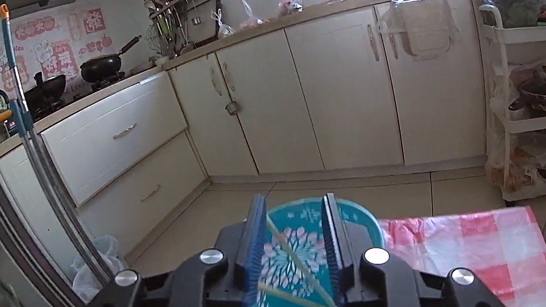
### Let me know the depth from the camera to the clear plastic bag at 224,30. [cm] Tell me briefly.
Estimated at 134.2 centimeters.

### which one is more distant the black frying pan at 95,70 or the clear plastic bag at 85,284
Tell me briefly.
The black frying pan, I'd say.

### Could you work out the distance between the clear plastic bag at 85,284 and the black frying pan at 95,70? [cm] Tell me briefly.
They're about 111.7 centimeters apart.

